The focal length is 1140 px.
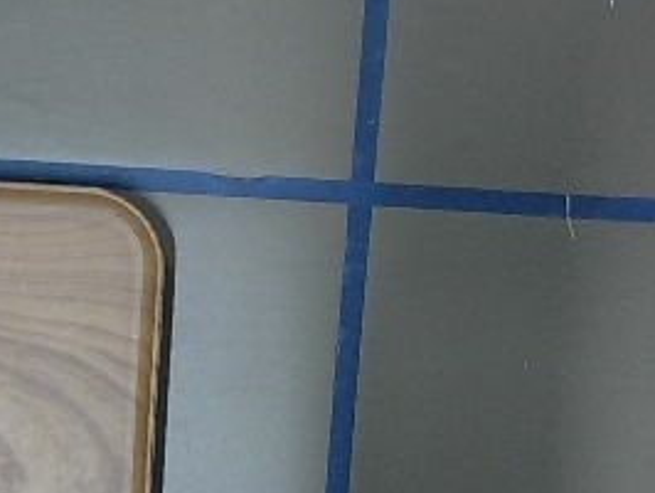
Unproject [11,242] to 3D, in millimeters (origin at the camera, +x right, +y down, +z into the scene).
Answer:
(-137, -2, 483)

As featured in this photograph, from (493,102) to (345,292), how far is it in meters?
0.10

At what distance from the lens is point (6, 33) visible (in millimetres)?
478

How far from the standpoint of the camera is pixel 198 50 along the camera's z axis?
0.48 meters

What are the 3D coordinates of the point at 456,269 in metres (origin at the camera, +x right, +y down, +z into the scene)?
(0.055, 0.010, 0.495)

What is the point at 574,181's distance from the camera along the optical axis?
1.621 feet

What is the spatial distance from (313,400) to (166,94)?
146 millimetres

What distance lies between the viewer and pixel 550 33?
1.604 ft

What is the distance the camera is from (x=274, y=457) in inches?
19.59

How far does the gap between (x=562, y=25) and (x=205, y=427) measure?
8.96 inches

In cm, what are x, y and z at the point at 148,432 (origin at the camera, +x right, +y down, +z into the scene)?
(-7.8, 8.2, 49.2)

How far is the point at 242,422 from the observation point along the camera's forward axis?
496 millimetres

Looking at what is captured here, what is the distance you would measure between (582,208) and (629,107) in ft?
0.15

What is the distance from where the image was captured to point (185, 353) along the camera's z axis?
492mm

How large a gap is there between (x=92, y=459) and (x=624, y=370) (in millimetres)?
234

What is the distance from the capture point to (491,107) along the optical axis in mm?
490

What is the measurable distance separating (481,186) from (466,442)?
0.365ft

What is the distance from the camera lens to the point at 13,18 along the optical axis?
0.48 meters
